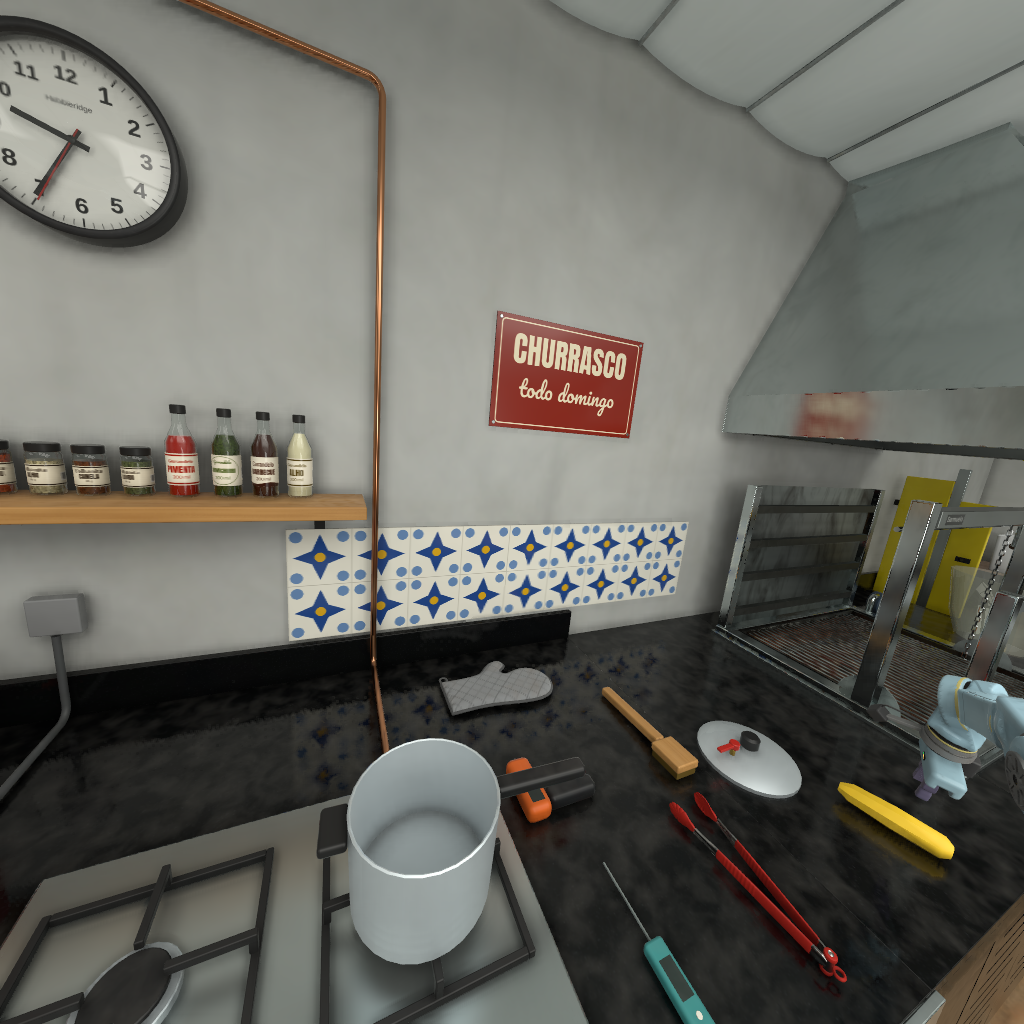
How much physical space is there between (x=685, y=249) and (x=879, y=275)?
0.59m

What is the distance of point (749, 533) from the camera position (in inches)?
55.65

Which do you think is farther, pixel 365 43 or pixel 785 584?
pixel 785 584

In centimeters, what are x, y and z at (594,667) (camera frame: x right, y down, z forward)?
(25.6, 48.2, 122.2)

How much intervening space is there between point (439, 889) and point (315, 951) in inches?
8.80

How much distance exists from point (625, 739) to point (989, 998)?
1254 millimetres

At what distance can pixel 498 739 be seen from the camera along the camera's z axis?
2.977ft

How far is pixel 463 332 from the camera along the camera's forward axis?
1026 mm

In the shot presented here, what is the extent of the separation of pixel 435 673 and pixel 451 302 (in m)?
1.00

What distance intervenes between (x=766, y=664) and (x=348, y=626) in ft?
4.40

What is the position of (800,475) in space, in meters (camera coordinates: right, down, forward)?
(1.272, -0.161, 1.739)

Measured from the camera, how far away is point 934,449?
1772 millimetres

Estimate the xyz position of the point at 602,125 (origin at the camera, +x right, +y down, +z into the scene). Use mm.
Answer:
(240, -1027, 1048)

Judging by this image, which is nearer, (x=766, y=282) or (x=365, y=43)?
(x=365, y=43)

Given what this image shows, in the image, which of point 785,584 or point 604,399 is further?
point 785,584

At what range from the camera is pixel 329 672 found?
1068 mm

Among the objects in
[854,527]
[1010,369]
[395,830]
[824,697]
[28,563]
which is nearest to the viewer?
[395,830]

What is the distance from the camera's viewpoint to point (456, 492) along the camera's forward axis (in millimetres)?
1119

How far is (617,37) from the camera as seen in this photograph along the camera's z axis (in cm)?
101.2

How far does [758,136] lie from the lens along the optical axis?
125.0cm

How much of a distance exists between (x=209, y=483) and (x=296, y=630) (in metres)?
0.41

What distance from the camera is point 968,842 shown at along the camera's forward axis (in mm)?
763

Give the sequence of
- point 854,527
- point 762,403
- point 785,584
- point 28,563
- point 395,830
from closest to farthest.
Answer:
1. point 395,830
2. point 28,563
3. point 762,403
4. point 785,584
5. point 854,527
